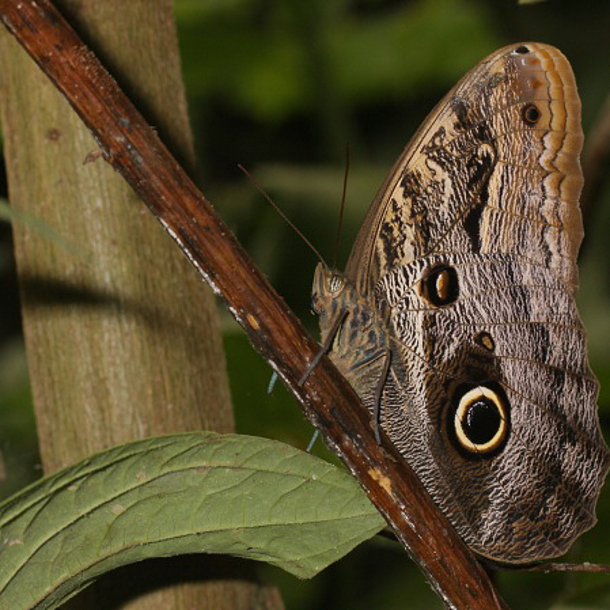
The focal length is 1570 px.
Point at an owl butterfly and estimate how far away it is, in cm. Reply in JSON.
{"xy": [480, 311], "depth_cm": 25.6}
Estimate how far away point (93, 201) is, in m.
0.225
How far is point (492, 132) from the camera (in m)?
0.254
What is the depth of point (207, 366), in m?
0.230
